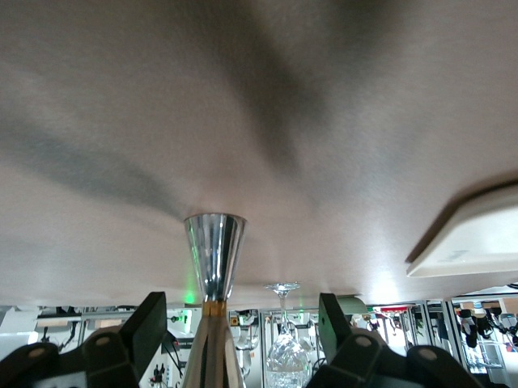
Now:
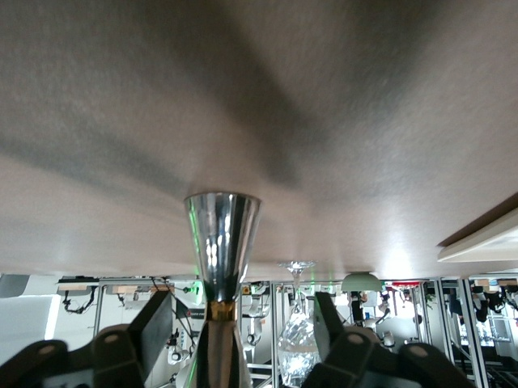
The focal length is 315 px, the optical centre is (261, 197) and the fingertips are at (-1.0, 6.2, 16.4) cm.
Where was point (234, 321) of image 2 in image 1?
[226, 320]
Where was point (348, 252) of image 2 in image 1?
[331, 272]
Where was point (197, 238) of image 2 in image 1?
[194, 250]
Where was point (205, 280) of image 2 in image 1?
[202, 281]
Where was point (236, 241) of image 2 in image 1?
[227, 251]
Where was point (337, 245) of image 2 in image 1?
[320, 263]
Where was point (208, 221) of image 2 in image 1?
[203, 236]
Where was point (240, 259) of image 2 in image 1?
[230, 267]
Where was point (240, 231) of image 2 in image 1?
[230, 245]
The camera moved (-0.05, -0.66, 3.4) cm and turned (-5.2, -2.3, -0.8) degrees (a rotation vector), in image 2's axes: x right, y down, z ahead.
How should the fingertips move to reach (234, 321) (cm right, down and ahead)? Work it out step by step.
In image 1: (226, 320)
Lens distortion: small
Without the rotation = (226, 320) rotated by (5.2, 2.3, 0.8) degrees = (238, 287)
Disparity in y = 287 - 321 = -34 px
Pixels from centre = 287 - 197 = 90 px
Depth = (focal length × move down - pixels from centre × move ahead) / disparity = (315 × (-0.66) - 90 × 3.4) / (-34) = (-207.9 - 306) / (-34) = -513.9 / (-34) = 15.1 cm
Right of the camera = (x - centre x) × depth / focal length = (234 - 261) × 15.1 / 315 = -1.3 cm
Down from the camera = (y - centre y) × depth / focal length = (321 - 197) × 15.1 / 315 = 5.9 cm
Offset = (right, down, depth) - fingertips = (-1.3, 5.9, 15.1) - (-1.0, 6.2, 16.4) = (-0.3, -0.3, -1.3) cm
Between the fingers? yes
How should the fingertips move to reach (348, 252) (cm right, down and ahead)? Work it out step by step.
In image 1: (331, 272)
Lens distortion: small
Without the rotation = (331, 272) rotated by (5.2, 2.3, 0.8) degrees = (342, 244)
Disparity in y = 244 - 252 = -8 px, too small to triangulate
Estimated depth ≈ 39.3 cm
Right of the camera = (x - centre x) × depth / focal length = (348 - 261) × 39.3 / 315 = 10.9 cm
Down from the camera = (y - centre y) × depth / focal length = (252 - 197) × 39.3 / 315 = 6.9 cm
Offset = (right, down, depth) - fingertips = (10.9, 6.9, 39.3) - (-1.0, 6.2, 16.4) = (11.9, 0.7, 22.9) cm
Between the fingers? no
